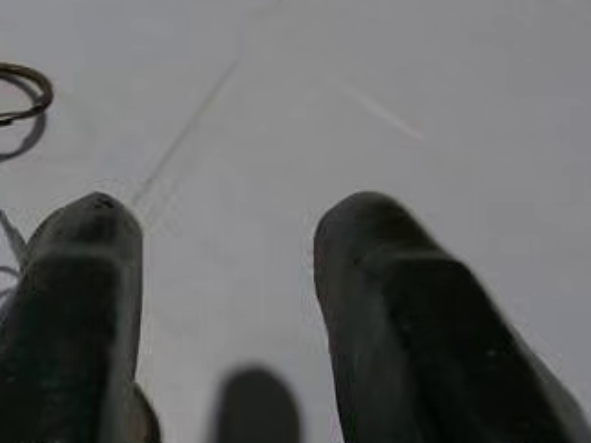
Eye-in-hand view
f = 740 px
| pixel x=163, y=369 distance from viewpoint | 4.9 inches |
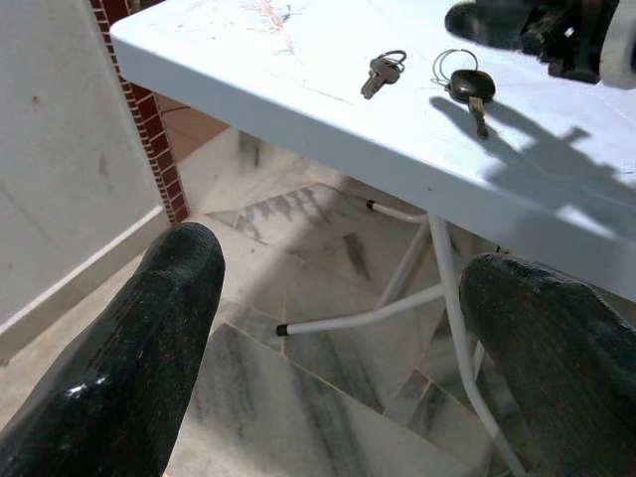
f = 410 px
| the black-headed key at x=472, y=91 distance from viewpoint | 12.1 inches |
